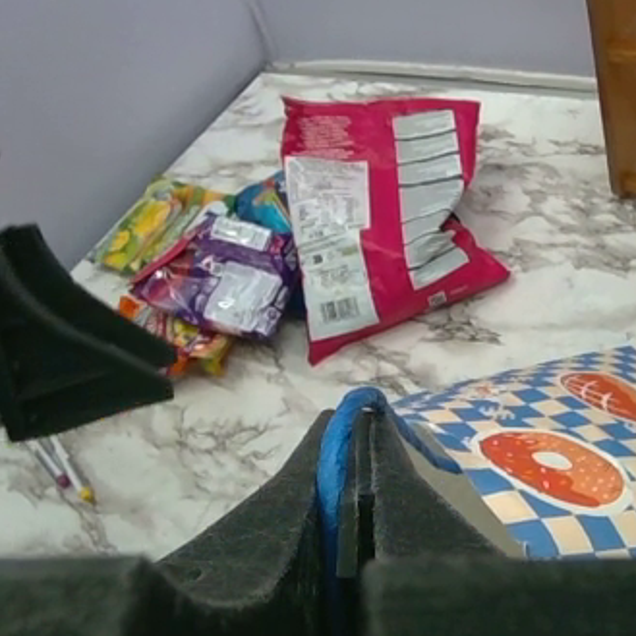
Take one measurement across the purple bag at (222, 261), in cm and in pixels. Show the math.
Real span ≈ 10.7 cm
Edge pixels: (201, 324), (237, 218)
Span in the image = √((237 - 201)² + (324 - 218)²) = 112 px
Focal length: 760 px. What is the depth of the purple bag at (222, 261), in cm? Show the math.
Depth = focal length · real span / span in the image = 760 · 10.7 / 112 = 72.6 cm
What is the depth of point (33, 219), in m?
0.887
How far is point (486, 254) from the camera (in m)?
0.671
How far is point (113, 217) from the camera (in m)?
0.971
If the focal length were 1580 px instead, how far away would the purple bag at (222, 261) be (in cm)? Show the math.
Depth = focal length · real span / span in the image = 1580 · 10.7 / 112 = 150.9 cm
